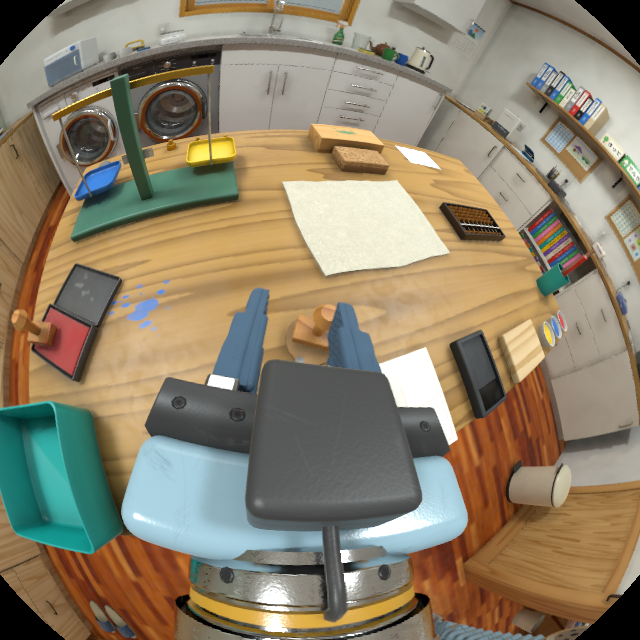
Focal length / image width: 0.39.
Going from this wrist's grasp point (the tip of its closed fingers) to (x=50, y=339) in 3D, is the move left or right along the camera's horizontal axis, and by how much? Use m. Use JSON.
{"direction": "left", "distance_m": 0.317}

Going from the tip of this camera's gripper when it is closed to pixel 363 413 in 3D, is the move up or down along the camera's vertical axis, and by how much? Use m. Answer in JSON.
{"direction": "down", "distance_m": 0.023}

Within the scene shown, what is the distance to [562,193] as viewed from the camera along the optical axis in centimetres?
98.6

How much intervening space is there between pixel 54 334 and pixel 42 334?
1.8 cm

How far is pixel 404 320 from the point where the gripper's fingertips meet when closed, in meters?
0.205

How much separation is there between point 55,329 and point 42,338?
2.3 centimetres

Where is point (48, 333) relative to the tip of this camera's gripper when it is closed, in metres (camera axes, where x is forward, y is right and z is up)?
(0.009, -0.316, -0.020)

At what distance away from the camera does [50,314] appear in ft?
0.616

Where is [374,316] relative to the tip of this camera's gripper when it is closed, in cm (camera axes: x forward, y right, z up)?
(15.3, 8.3, 0.1)

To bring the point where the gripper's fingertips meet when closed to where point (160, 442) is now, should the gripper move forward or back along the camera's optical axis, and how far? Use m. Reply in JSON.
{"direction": "back", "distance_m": 0.109}

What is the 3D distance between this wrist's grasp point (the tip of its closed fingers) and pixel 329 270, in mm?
170

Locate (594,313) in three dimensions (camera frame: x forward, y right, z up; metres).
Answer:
(0.879, 1.788, 0.042)

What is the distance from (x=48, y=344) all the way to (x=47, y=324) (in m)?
0.025

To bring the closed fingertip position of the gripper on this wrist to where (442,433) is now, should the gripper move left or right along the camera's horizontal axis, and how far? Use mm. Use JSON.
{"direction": "right", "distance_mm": 55}

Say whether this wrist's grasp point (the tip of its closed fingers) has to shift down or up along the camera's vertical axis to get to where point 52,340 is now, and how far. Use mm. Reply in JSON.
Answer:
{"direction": "down", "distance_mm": 29}

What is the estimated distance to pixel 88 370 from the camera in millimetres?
196

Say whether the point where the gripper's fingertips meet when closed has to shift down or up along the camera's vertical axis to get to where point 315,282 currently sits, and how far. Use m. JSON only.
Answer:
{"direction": "up", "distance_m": 0.044}

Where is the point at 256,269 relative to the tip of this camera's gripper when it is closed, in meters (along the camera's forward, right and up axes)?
(0.141, -0.067, 0.060)

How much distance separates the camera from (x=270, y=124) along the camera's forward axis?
50.27 inches

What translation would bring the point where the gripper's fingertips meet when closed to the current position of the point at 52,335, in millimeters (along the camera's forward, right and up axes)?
(16, -318, -23)
